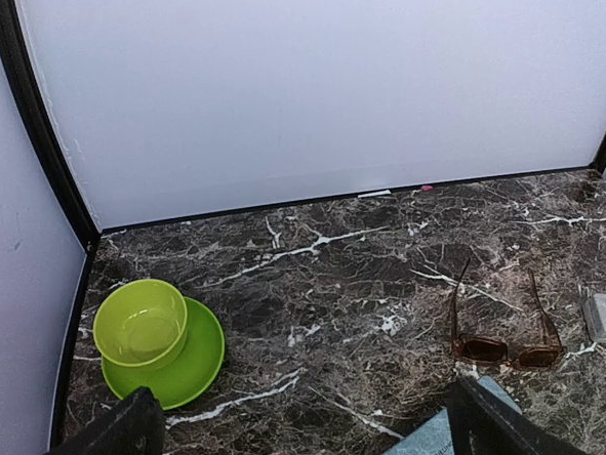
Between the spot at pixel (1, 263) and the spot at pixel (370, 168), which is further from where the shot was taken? spot at pixel (370, 168)
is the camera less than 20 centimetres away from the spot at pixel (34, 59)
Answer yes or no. No
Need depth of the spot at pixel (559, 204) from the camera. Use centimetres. 56.8
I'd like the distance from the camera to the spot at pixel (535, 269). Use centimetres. 45.4
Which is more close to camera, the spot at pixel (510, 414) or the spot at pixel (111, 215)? spot at pixel (510, 414)
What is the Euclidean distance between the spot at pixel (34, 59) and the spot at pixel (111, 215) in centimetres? 29.1
